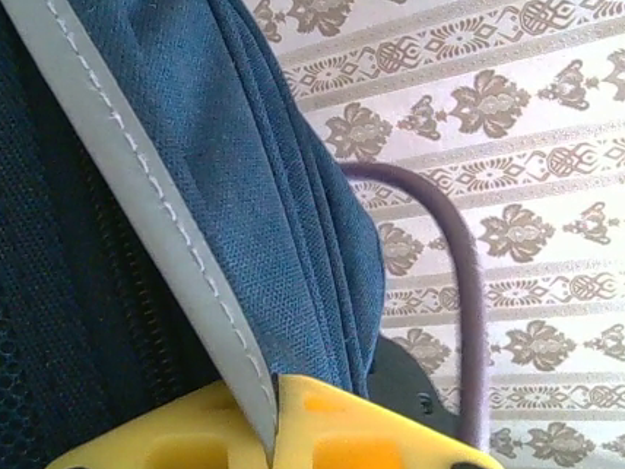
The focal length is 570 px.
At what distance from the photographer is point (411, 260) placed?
26.14 inches

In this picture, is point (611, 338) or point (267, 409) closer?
point (267, 409)

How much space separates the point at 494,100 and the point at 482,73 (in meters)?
0.028

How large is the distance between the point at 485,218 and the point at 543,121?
0.116 meters

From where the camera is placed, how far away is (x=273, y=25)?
1.918ft

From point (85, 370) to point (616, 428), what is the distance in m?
0.735

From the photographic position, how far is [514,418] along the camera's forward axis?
721 millimetres

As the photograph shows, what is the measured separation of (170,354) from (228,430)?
0.022 m

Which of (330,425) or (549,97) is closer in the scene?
(330,425)

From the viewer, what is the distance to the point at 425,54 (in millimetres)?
557

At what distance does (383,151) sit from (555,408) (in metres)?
0.365

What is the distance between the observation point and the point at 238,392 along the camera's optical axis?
74 millimetres

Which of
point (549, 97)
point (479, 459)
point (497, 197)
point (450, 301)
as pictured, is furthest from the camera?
point (450, 301)

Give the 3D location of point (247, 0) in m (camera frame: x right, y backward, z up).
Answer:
(-0.069, -0.581, 0.247)

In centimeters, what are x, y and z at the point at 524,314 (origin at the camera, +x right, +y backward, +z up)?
(23.2, -65.5, -8.7)

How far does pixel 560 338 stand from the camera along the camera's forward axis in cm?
65.7

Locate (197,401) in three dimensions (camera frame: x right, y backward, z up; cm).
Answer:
(-1.6, -8.1, -2.3)

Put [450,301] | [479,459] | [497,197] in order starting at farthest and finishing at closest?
[450,301]
[497,197]
[479,459]

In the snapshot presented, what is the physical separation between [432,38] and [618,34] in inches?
6.16

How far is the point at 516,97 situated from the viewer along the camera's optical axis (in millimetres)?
553

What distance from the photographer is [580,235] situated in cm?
59.8

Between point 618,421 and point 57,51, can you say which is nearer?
point 57,51

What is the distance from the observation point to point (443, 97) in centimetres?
57.1
